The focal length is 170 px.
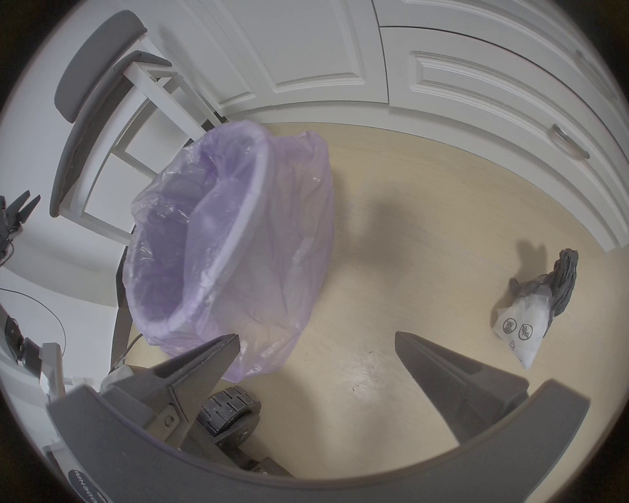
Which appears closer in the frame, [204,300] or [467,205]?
[204,300]

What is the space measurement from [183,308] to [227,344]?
0.126ft

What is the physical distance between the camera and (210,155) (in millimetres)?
170

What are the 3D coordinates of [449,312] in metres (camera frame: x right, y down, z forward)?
(0.221, 0.100, 0.223)

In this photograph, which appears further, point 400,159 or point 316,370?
point 400,159

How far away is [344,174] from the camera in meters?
0.377

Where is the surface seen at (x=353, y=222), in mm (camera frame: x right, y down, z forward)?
(78, -58, 332)

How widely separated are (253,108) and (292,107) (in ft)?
0.618

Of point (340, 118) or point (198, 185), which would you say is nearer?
point (198, 185)

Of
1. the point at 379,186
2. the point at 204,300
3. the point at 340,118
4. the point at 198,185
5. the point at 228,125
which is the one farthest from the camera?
the point at 340,118

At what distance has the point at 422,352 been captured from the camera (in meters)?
0.064

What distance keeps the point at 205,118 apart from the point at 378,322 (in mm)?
1228

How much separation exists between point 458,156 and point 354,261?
0.358 m

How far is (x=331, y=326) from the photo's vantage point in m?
0.284

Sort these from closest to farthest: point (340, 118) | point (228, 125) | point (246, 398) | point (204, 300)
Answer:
1. point (204, 300)
2. point (228, 125)
3. point (246, 398)
4. point (340, 118)

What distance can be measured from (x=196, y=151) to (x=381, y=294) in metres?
0.348

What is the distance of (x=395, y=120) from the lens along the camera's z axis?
33.5 centimetres

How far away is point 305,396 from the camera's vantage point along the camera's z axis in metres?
0.253

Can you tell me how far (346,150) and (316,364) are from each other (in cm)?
48.9

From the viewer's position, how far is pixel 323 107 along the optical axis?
40.7 centimetres

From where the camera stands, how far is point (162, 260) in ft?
0.586

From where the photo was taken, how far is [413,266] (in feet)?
0.876

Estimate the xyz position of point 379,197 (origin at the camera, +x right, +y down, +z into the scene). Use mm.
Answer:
(133, -111, 330)
